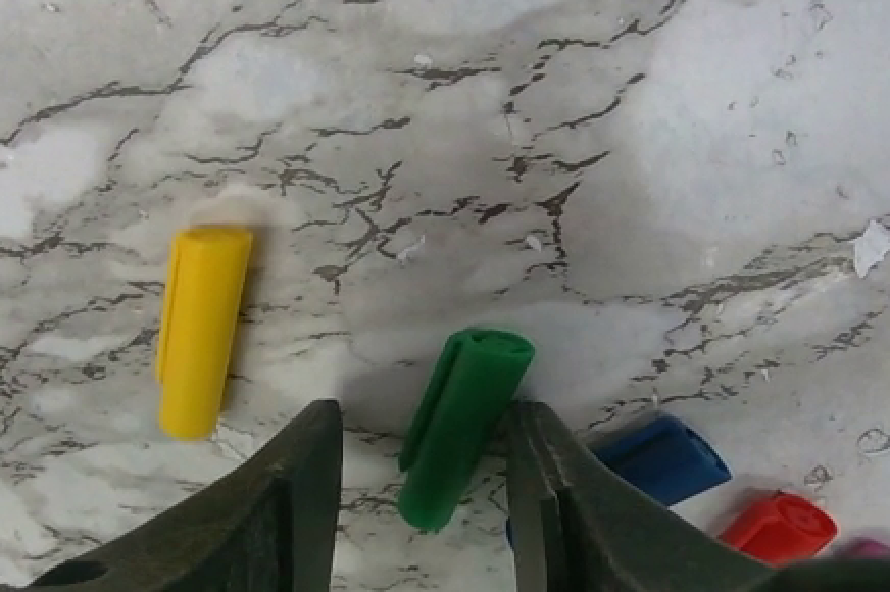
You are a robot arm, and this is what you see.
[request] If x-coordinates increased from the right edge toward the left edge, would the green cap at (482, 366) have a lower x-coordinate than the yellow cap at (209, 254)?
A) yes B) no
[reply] A
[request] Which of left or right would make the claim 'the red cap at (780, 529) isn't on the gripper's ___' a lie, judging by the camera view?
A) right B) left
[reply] A
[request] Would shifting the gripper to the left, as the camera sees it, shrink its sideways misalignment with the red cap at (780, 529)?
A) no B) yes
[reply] A
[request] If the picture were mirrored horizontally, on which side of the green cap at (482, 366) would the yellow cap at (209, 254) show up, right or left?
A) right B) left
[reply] A
